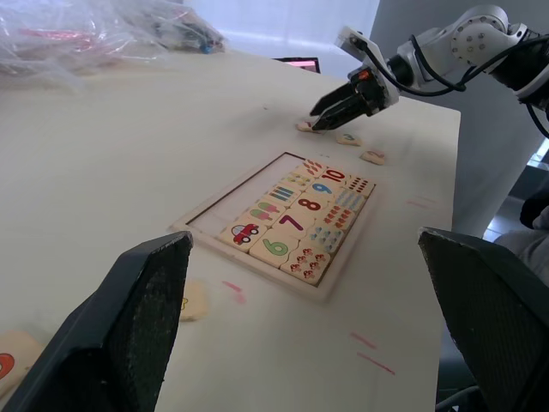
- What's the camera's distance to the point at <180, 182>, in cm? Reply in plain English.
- The point at <180, 182> lies at roughly 31.5 cm from the camera.
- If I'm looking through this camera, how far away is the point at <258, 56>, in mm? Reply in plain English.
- The distance from the camera to the point at <258, 56> is 858 mm.
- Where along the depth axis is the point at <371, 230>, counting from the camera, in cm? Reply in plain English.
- In this image, the depth of the point at <371, 230> is roughly 30.3 cm.
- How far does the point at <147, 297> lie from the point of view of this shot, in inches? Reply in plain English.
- In camera coordinates, the point at <147, 297> has a depth of 2.8 in.
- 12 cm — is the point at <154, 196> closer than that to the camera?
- No.
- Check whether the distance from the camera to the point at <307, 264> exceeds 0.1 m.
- Yes.
